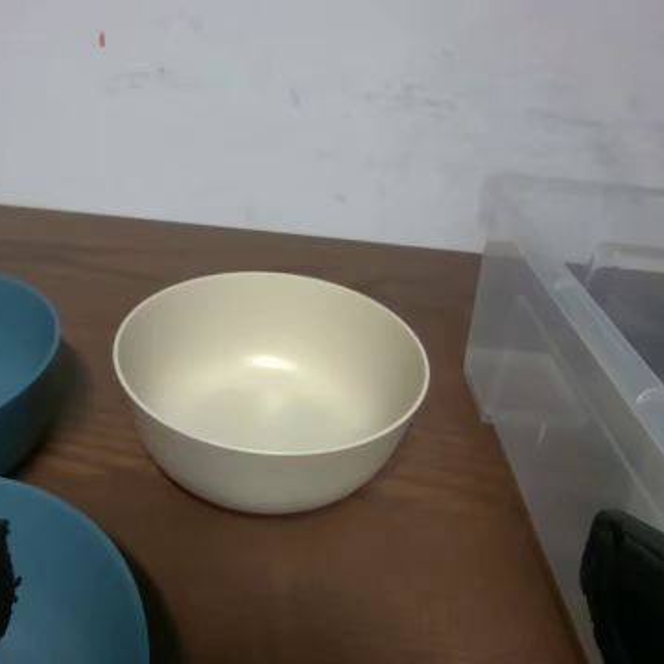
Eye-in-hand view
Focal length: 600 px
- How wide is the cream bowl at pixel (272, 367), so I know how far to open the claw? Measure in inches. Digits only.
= 6.1
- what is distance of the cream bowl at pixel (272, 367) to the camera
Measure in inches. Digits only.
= 15.7
